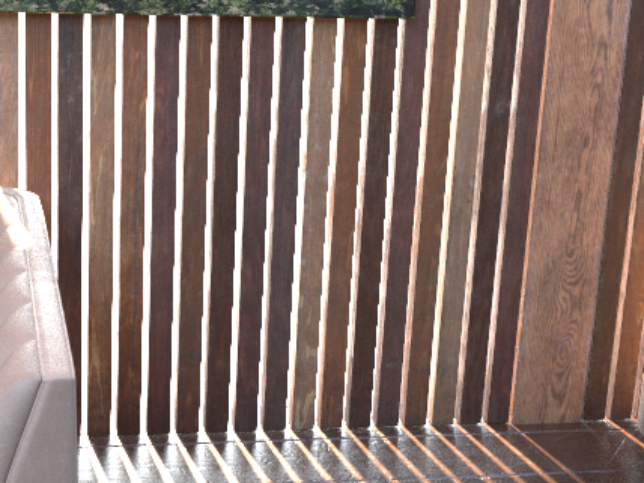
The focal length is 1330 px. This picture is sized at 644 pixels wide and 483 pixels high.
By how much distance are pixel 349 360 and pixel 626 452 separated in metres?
0.93

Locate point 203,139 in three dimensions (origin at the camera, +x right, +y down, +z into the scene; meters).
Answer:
(-0.36, -0.31, 4.07)

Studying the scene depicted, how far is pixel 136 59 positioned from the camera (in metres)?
3.95

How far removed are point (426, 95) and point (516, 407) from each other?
1111mm

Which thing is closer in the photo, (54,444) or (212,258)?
(54,444)

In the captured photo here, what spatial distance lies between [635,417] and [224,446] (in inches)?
57.5

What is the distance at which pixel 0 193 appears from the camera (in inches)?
147

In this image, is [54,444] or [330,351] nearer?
[54,444]

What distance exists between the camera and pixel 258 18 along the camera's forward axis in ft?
13.2

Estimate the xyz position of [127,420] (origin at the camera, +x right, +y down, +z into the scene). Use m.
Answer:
(-0.63, 0.58, 4.24)

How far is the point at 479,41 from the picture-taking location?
4.20m

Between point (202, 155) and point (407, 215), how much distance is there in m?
0.69

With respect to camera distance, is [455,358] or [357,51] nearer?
[357,51]

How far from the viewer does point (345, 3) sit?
4.00 meters

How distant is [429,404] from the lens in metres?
4.53

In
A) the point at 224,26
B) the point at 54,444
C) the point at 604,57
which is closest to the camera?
the point at 54,444

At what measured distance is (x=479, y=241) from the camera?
4.37m

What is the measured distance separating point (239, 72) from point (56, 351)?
5.79 feet

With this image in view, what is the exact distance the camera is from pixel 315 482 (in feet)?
13.2

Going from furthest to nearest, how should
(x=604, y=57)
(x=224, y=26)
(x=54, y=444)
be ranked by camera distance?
1. (x=604, y=57)
2. (x=224, y=26)
3. (x=54, y=444)

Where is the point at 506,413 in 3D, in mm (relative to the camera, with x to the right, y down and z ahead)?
(616, 579, 4559)

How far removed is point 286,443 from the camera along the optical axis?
4.28 meters

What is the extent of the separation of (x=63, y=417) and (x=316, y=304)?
2002 millimetres
